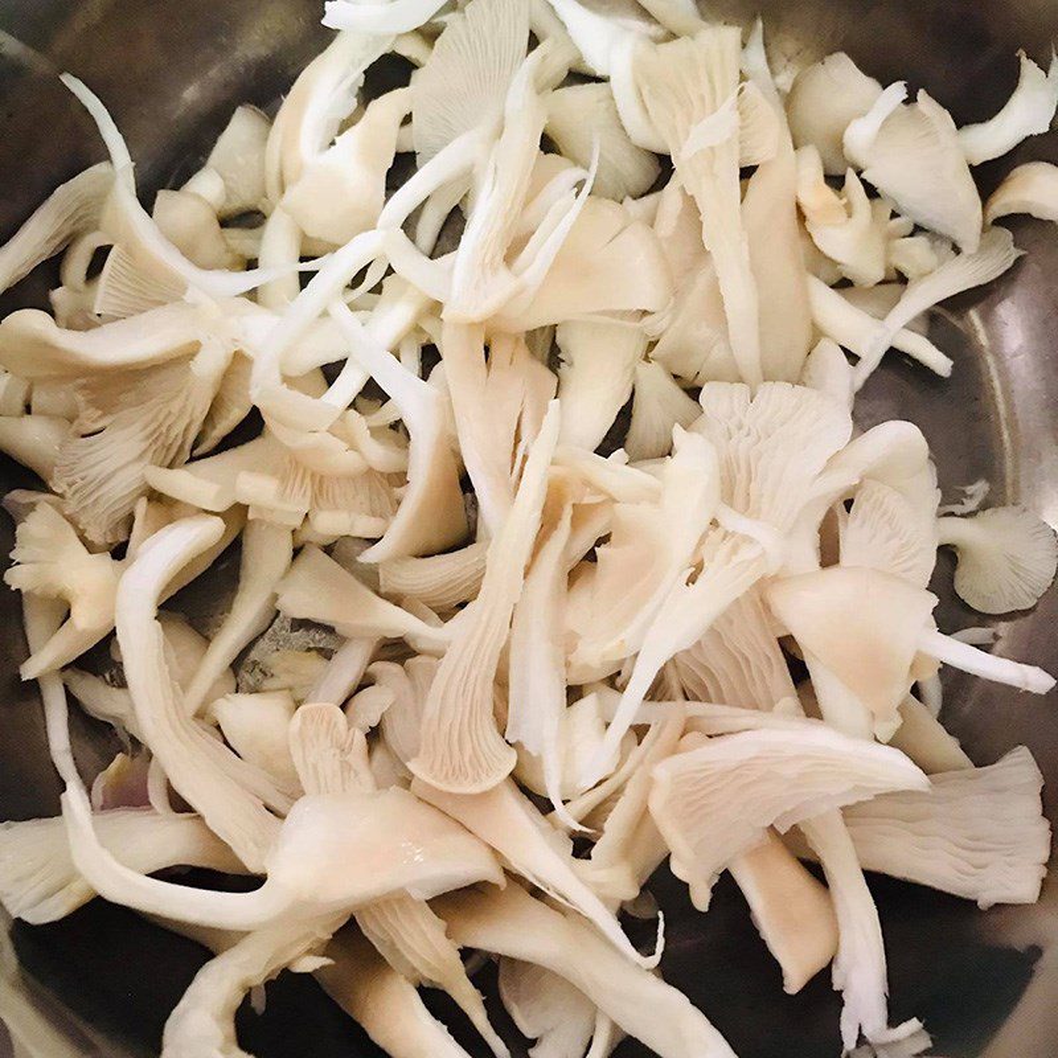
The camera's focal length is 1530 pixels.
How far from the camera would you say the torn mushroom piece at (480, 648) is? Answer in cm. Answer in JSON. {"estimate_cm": 30.7}
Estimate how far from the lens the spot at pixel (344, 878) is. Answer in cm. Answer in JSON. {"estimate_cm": 28.5}
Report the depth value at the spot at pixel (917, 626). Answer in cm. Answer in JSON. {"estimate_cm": 30.1}
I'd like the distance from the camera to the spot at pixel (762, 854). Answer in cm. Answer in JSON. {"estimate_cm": 31.7}
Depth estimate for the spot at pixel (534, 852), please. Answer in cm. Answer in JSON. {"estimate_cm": 30.0}
